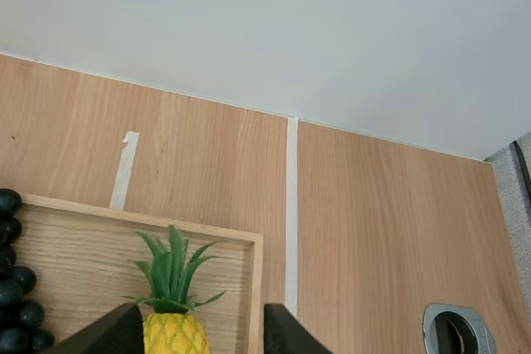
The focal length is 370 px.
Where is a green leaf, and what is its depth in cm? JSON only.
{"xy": [161, 265], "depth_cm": 25.4}
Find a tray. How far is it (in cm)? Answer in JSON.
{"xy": [81, 247], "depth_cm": 29.8}
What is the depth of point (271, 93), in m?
0.384
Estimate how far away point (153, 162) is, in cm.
35.2
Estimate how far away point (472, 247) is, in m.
0.410
